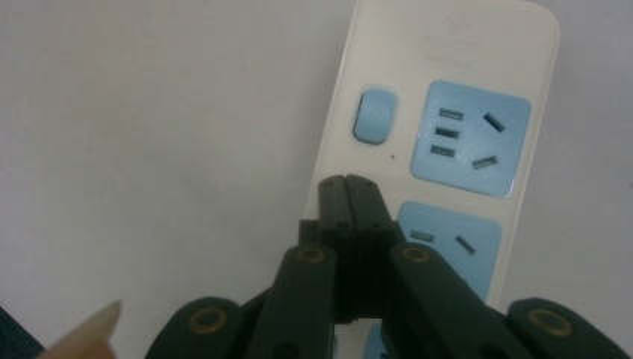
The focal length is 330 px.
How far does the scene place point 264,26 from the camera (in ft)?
0.475

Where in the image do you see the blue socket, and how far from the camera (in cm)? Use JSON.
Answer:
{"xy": [469, 138], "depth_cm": 10.9}

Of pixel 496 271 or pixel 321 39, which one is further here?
pixel 321 39

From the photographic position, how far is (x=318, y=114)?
0.469 feet

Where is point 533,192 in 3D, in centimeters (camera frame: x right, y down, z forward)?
(9.2, 0.5, 13.6)

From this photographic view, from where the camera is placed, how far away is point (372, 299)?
3.09 inches

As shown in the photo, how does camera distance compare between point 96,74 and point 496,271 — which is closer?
point 496,271

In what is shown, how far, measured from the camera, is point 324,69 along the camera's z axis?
0.469 feet

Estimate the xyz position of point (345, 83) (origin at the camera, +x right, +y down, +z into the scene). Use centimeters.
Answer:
(1.0, -3.3, 11.3)

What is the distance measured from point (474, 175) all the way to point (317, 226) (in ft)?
0.194

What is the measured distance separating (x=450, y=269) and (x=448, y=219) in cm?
4.6

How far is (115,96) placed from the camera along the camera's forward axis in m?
0.148

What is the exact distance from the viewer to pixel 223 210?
0.473 ft

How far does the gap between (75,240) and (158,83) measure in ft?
0.268

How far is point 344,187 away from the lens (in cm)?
9.5

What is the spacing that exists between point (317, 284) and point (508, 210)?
0.079 m

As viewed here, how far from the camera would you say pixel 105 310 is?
0.480 feet

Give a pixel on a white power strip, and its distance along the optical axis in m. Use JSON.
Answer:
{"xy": [448, 141], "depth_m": 0.109}
